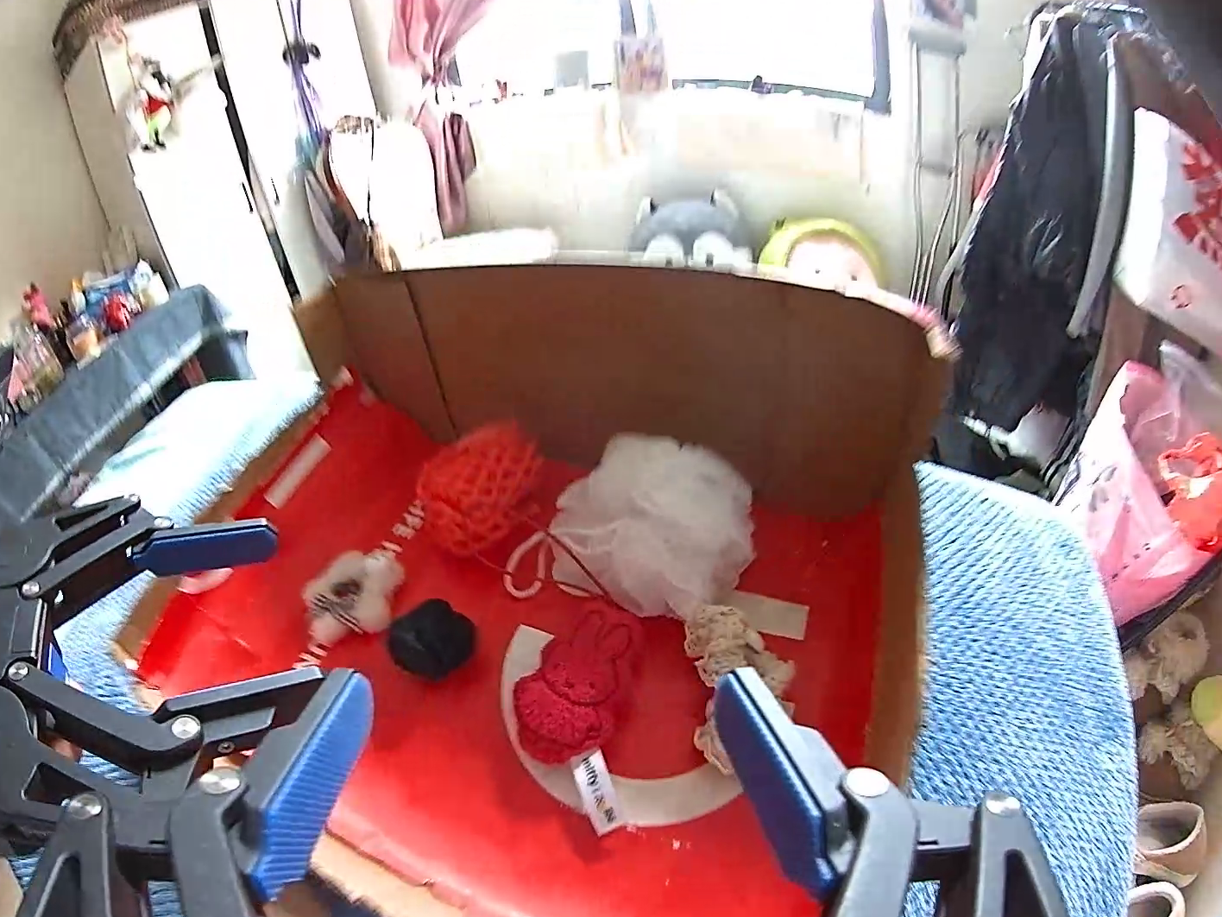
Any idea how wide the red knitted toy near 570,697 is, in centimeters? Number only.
3.8
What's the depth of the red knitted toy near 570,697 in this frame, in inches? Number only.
8.0
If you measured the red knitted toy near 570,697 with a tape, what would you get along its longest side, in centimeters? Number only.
7.0
